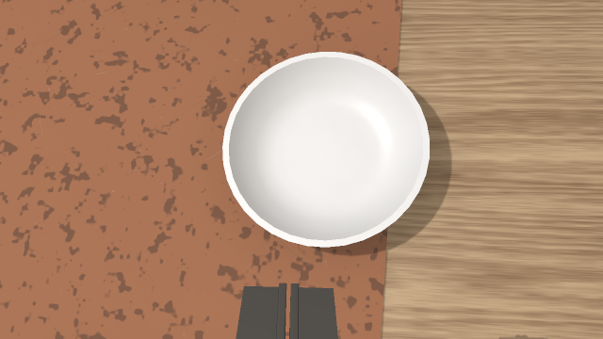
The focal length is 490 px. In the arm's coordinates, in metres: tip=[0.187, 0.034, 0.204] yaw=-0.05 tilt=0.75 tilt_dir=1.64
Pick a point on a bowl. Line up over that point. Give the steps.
Bowl: at (326, 149)
Spot straight below the gripper: (318, 313)
Gap right in the image ≈ 0.003 m
Gap up in the image ≈ 0.078 m
Image right, in the arm's axes = (cos(yaw), sin(yaw)) = (cos(-0.05), sin(-0.05)) = (0.999, -0.050)
Image up, in the arm's axes = (-sin(yaw), cos(yaw)) = (0.050, 0.999)
Move = gap right · image right + gap up · image up = 0.003 · (0.999, -0.050) + 0.078 · (0.050, 0.999) = (0.007, 0.078) m
Goal = tip + move = (0.187, 0.034) + (0.007, 0.078) = (0.194, 0.112) m
Length of the move = √(0.007² + 0.078²) = 0.078 m
Lined up already (within 0.02 m)? 0.078 ≥ 0.02, so no
